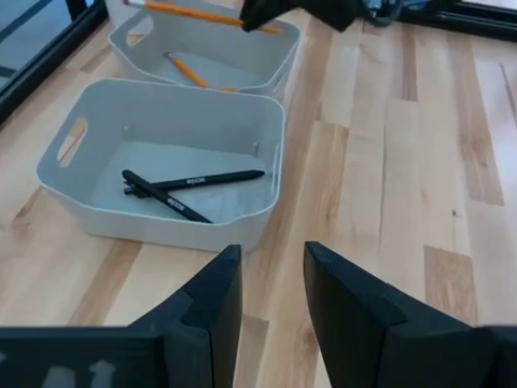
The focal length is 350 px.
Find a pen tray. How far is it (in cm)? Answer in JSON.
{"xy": [161, 129], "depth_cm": 38.3}
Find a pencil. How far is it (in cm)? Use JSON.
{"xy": [234, 21], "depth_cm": 40.9}
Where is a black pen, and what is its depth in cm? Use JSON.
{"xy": [134, 179], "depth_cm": 34.7}
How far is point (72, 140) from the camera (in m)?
0.346
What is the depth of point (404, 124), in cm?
44.5
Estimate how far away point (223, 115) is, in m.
0.359
